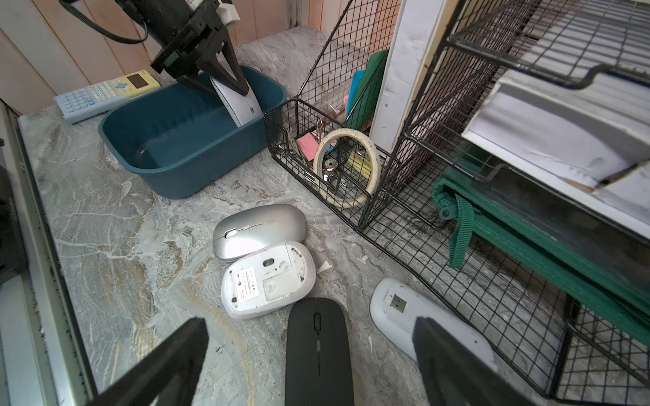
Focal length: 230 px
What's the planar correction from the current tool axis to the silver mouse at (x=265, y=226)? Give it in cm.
Go 5.9 cm left and 5.9 cm down.

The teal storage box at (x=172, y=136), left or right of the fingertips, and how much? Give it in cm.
Something like 24.0 cm left.

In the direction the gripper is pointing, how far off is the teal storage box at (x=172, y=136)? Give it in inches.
12.7 in forward.

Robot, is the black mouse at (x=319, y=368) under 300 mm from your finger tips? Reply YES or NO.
YES

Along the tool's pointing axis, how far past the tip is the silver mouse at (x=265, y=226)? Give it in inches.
The silver mouse at (x=265, y=226) is 6.6 in ahead.

